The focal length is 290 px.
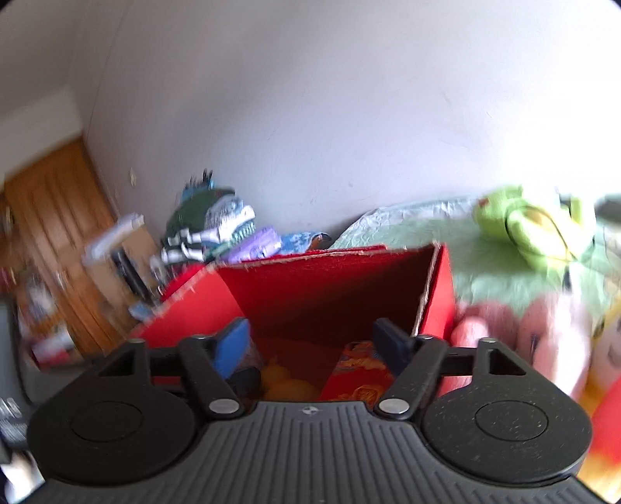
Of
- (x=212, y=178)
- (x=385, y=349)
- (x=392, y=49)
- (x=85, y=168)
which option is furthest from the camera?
(x=85, y=168)

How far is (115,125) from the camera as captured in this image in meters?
1.38

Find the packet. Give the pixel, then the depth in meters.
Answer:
(361, 375), 0.215 meters

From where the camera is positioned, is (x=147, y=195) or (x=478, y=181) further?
(x=147, y=195)

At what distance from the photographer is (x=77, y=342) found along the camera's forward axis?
1.78 meters

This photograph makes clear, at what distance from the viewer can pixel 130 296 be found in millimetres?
976

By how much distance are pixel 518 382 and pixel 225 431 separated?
0.07 meters

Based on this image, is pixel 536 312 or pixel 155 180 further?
pixel 155 180

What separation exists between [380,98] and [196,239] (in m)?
0.60

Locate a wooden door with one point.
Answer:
(50,232)

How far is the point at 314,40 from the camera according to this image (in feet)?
1.80

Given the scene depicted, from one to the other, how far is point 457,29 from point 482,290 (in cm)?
48.0

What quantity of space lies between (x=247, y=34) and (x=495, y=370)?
880 millimetres

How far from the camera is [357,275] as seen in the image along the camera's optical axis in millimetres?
258

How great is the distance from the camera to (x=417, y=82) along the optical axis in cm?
48.9

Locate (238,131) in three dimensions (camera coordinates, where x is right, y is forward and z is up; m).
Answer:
(-0.236, 0.849, 0.389)

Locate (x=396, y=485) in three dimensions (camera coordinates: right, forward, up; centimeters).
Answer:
(1.4, 3.5, -3.8)

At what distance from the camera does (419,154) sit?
1.897 feet

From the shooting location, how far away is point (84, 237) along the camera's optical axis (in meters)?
1.94
